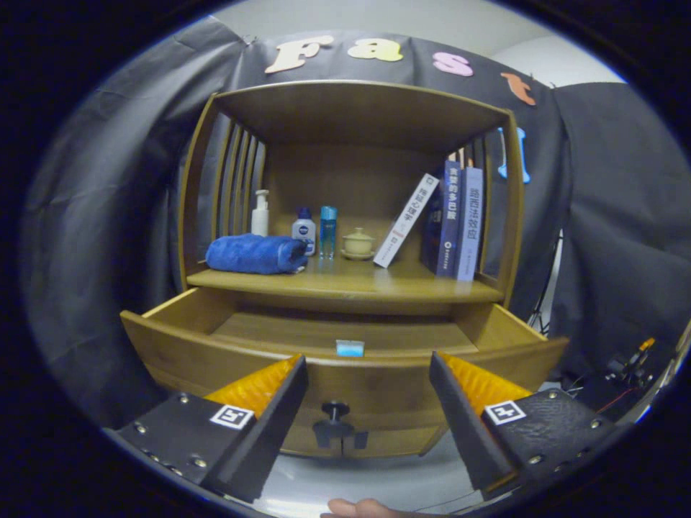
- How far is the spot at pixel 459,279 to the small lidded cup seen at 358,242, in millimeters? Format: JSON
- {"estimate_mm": 251}
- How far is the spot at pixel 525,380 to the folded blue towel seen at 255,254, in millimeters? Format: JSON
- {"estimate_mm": 437}
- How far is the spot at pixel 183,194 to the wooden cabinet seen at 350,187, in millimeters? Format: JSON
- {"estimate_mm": 450}
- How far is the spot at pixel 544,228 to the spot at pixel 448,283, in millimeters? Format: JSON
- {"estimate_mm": 723}
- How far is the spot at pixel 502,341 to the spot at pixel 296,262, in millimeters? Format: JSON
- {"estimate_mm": 381}
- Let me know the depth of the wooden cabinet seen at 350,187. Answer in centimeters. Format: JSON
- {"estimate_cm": 63.5}
